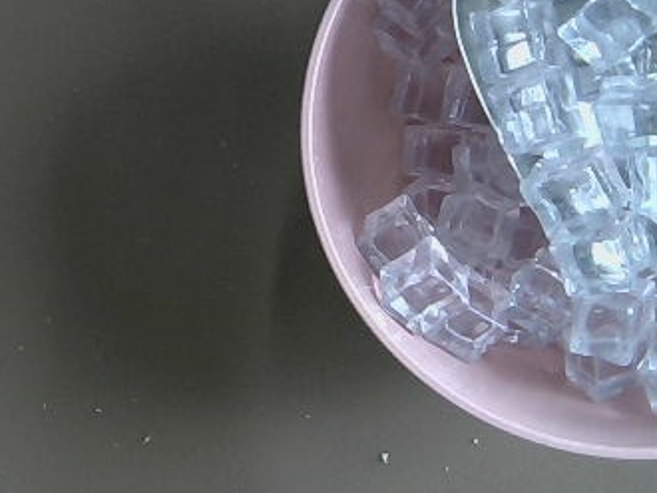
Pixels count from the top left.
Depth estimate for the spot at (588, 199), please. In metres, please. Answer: Approximately 0.302 m.
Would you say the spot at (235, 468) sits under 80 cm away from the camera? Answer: yes
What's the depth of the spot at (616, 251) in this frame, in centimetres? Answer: 30.7 cm, roughly.
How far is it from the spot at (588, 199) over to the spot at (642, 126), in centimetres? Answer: Around 2.8 cm.
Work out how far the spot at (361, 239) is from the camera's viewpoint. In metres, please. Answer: Approximately 0.338 m.
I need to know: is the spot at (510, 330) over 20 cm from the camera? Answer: yes
